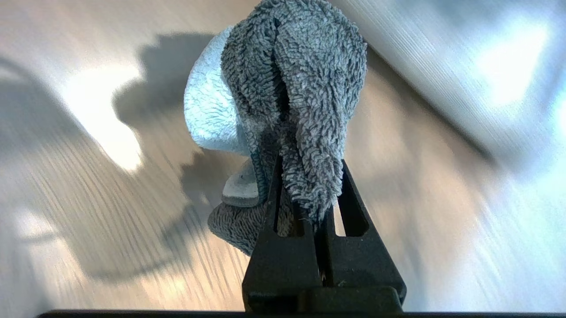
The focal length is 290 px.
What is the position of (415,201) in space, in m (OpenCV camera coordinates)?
(0.189, 0.055, 0.407)

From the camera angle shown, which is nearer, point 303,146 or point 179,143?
point 303,146

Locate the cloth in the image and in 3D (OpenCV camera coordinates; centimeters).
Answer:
(300,88), at (0.6, -2.5, 9.6)

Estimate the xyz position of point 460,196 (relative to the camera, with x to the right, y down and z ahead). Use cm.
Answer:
(27.4, 5.3, 44.0)

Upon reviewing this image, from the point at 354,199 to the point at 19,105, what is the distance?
25.9cm

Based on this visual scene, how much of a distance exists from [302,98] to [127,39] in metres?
0.206

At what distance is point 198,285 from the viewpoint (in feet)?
1.000

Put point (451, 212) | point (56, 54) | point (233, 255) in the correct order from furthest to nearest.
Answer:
point (451, 212)
point (233, 255)
point (56, 54)

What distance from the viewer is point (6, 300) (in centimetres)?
23.7

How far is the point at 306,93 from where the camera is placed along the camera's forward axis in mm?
96

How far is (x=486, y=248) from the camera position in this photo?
49.3cm

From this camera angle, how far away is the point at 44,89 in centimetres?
21.7

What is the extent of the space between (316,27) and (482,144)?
425 millimetres

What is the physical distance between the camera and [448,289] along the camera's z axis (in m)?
0.483

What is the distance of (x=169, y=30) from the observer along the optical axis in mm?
241

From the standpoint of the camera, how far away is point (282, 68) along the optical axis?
10.0cm

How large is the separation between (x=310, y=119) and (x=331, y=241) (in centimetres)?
3.9

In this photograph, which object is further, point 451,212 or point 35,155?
point 451,212
